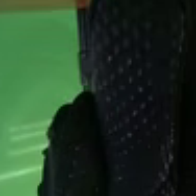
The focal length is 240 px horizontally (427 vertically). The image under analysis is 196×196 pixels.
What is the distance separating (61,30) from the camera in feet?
4.046

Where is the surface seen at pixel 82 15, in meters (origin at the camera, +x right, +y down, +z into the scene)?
(-0.023, -0.076, 0.420)

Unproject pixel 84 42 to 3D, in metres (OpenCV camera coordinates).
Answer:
(-0.020, -0.051, 0.422)

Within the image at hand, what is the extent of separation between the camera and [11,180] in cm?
125.7

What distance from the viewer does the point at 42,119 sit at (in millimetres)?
1252

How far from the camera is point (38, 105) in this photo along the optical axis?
1.245 m

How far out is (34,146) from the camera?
125.8 centimetres

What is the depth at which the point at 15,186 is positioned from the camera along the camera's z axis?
4.141 feet

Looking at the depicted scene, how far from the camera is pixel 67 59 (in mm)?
1243

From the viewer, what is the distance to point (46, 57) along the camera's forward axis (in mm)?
1235

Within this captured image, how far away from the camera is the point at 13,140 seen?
4.089ft

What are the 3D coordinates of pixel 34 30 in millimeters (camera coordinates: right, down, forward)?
(-283, -171, 1221)
